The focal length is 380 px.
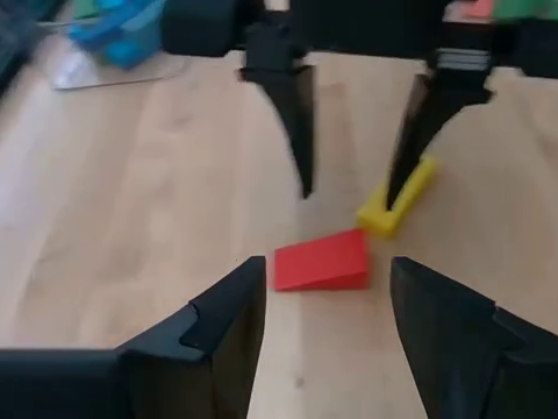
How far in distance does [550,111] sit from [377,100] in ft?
0.458

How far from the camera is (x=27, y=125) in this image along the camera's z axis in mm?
369

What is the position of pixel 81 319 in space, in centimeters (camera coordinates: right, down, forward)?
(-12.5, 7.0, 24.3)

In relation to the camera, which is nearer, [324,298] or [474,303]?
[474,303]

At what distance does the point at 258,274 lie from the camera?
0.091 m

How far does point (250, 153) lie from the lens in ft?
1.016

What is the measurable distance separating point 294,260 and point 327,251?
0.073 feet

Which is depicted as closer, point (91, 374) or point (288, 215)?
point (91, 374)

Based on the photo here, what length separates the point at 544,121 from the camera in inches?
11.39

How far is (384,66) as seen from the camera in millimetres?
353

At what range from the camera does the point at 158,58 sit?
0.406 meters

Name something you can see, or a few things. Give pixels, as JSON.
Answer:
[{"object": "long yellow block", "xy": [401, 201]}]

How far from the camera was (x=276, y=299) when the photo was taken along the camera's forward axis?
9.20 inches

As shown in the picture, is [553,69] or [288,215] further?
[288,215]

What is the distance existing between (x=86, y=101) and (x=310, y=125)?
0.277 m

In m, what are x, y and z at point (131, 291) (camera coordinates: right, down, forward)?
(-0.096, 0.054, 0.250)

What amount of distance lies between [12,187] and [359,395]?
31.5cm

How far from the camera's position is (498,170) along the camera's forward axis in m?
0.268
